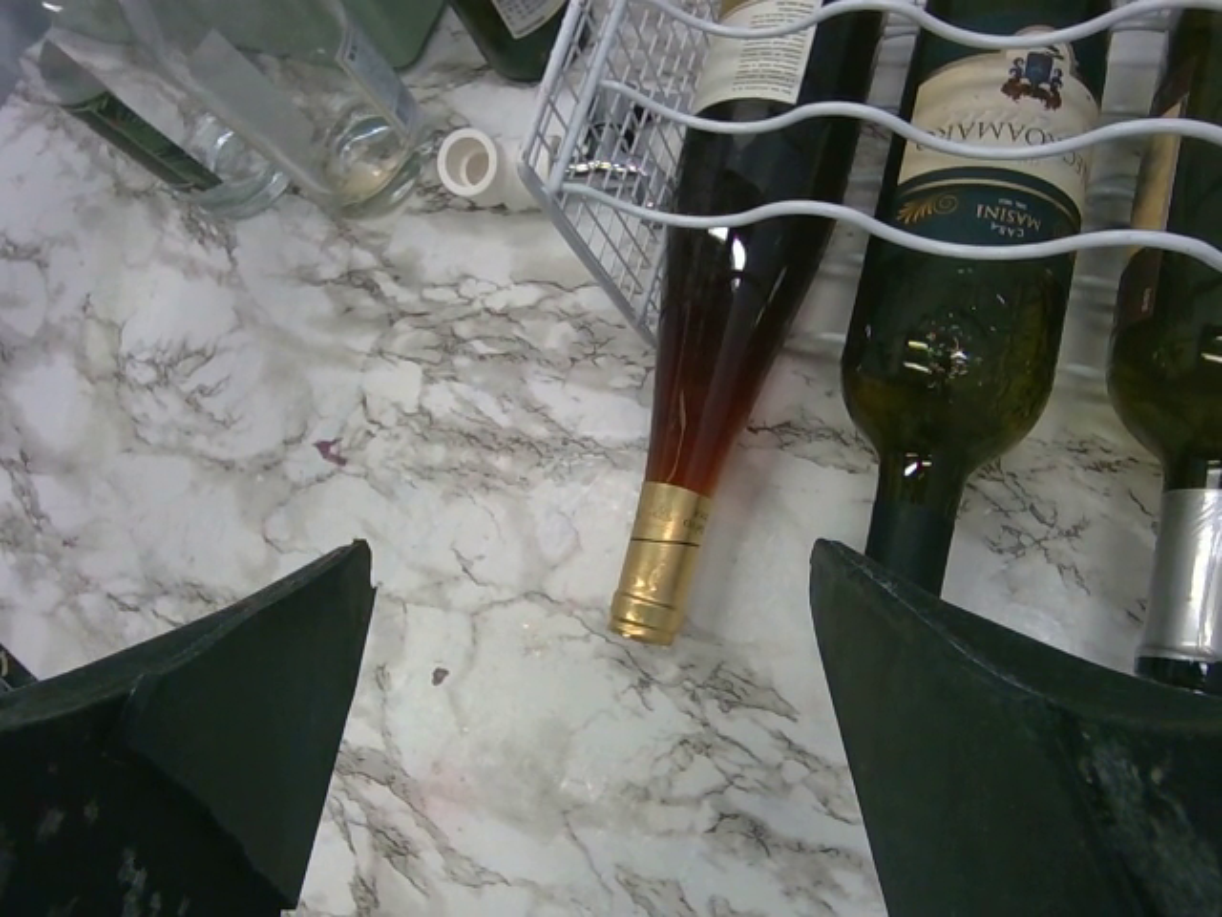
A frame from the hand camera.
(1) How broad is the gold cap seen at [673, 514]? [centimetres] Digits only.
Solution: 2.7
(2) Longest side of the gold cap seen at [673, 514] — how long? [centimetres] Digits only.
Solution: 6.1
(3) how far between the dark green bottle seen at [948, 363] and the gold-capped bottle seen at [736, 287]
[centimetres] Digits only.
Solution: 8.6
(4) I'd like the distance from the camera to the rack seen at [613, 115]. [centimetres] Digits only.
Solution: 39.2
